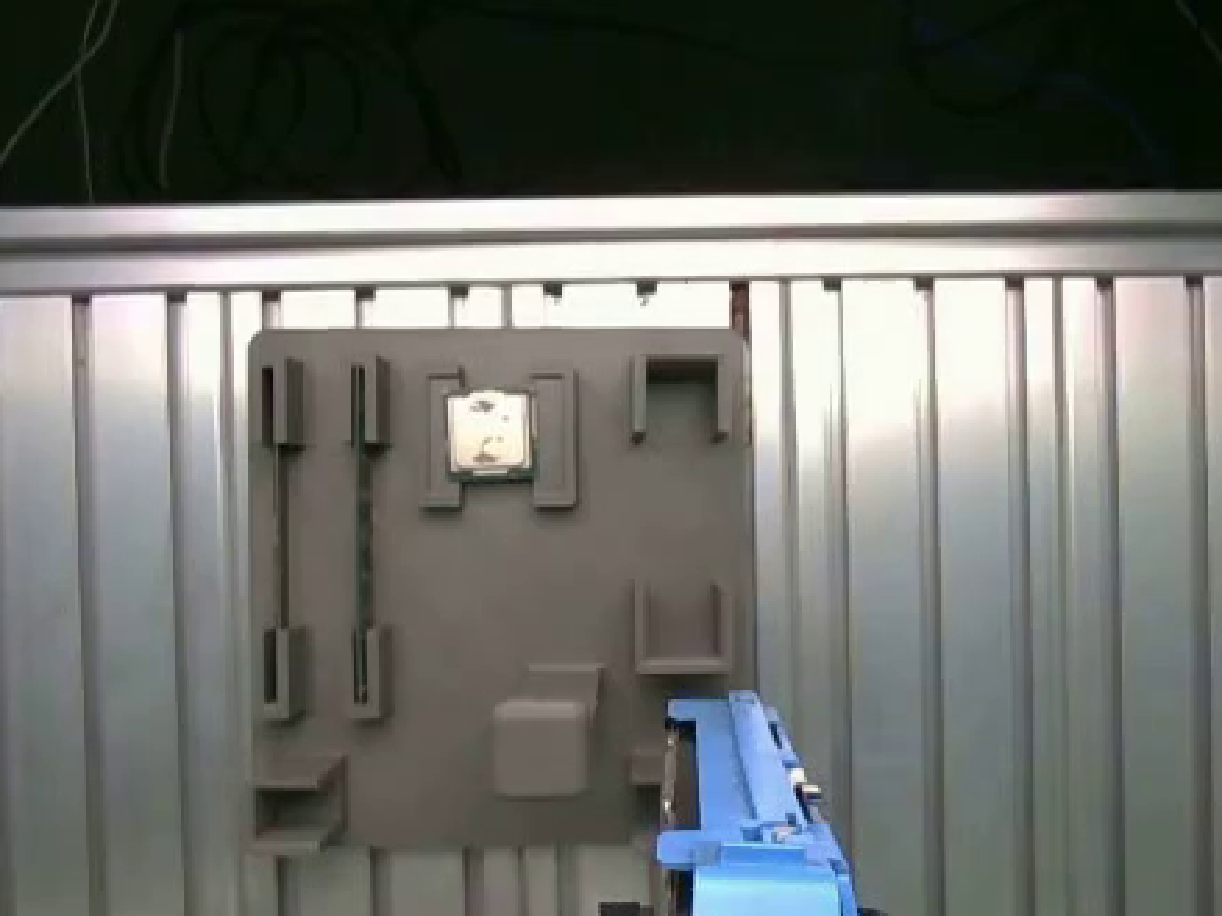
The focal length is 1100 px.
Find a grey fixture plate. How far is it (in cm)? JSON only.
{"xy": [505, 580], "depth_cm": 45.8}
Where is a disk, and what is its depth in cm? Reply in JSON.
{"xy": [747, 883], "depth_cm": 12.7}
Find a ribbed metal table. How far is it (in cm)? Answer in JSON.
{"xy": [1187, 627], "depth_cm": 47.5}
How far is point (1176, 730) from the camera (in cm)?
47.5
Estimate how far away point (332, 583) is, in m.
0.45
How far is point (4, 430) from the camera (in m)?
0.46
